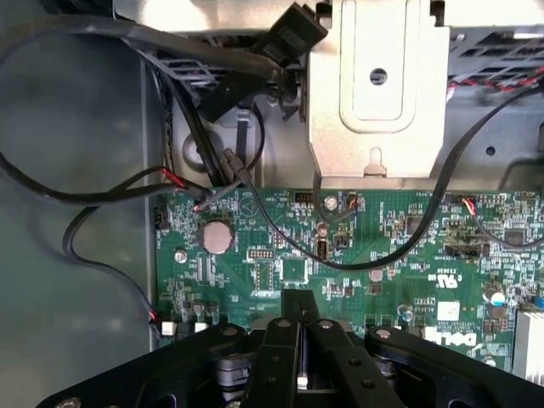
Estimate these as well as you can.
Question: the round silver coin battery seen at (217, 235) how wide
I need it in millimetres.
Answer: That'd be about 23 millimetres.

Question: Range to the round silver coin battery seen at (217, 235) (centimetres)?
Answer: Roughly 21.0 centimetres.

